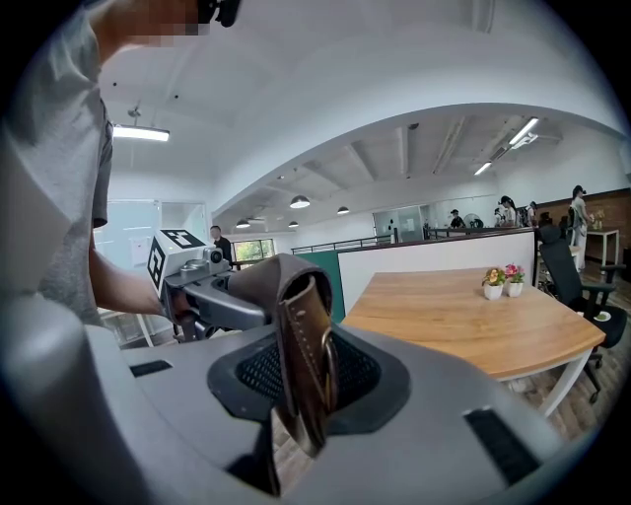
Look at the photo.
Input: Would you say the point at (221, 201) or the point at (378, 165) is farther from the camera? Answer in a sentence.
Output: Between the point at (221, 201) and the point at (378, 165), the object deeper in the scene is the point at (378, 165).
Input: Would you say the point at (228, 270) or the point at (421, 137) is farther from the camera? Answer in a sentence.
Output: Between the point at (228, 270) and the point at (421, 137), the object deeper in the scene is the point at (421, 137).
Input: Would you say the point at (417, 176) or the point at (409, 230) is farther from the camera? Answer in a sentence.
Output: Between the point at (417, 176) and the point at (409, 230), the object deeper in the scene is the point at (409, 230).
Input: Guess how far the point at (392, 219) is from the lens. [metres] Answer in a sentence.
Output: Measured from the camera, the point at (392, 219) is 6.64 metres away.
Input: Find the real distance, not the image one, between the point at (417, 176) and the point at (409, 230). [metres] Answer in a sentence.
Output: The point at (409, 230) lies at a distance from the point at (417, 176) of about 2.48 metres.
